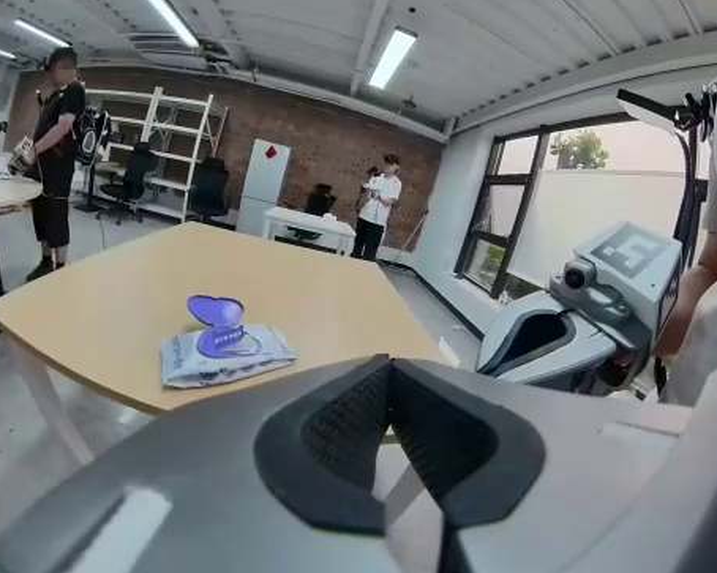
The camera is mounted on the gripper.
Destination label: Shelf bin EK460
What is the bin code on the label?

EK460

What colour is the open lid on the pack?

Purple

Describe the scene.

A gripper reaches towards a wooden table with a pack of wipes on it, its lid open. Behind it is a large room with a brick wall, white shelves, black chairs and windows on the right. Two people stand in the background, and another gripper is visible on the right.

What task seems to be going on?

Someone seems to be using hand-held grippers to handle a pack of wipes on a table.

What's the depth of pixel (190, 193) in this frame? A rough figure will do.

10 ft

